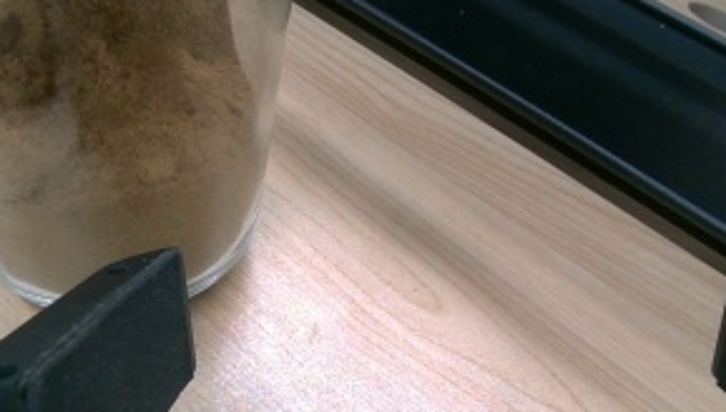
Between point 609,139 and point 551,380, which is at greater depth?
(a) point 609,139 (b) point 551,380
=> (a)
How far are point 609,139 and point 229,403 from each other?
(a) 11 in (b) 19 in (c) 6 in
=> (c)
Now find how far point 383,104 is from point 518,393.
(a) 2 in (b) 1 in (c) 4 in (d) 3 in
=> (c)
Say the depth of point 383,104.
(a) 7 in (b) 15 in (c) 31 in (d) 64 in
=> (a)
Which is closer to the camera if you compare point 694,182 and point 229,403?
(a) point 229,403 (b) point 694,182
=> (a)
